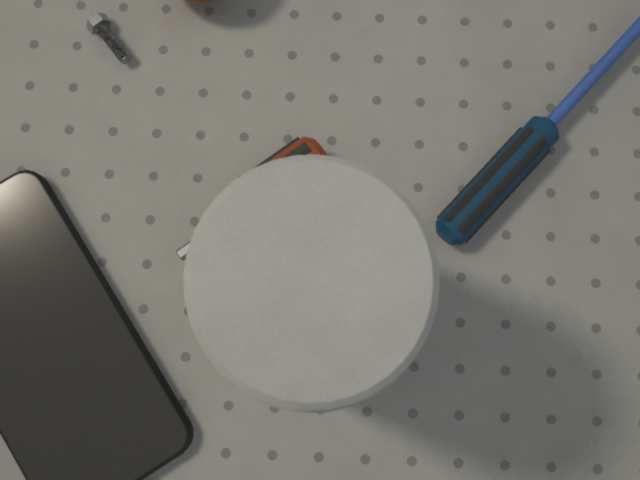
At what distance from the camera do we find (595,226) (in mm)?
310

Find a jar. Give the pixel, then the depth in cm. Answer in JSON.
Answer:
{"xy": [311, 283], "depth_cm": 16.8}

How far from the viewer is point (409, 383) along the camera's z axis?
30.1cm

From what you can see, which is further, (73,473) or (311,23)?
(311,23)

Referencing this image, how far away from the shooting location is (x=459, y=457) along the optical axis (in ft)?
0.974

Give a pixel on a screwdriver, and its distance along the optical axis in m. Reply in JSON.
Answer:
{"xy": [518, 157], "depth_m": 0.298}

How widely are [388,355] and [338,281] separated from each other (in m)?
0.022

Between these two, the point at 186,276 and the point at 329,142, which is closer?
the point at 186,276

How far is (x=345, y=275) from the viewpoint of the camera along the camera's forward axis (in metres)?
0.169

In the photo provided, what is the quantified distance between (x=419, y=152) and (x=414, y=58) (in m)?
0.046

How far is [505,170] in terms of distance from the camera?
0.297m

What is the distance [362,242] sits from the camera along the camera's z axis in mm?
170

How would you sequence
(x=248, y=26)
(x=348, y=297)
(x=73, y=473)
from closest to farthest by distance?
(x=348, y=297) < (x=73, y=473) < (x=248, y=26)

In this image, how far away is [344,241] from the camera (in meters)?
0.170

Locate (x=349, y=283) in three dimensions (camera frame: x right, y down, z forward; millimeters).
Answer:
(7, 11, 168)

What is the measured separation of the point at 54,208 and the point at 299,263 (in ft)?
0.576

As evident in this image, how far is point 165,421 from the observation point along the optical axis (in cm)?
29.0

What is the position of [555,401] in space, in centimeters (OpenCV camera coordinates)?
(10.4, 7.1, 30.0)

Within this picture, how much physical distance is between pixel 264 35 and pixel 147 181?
88 millimetres
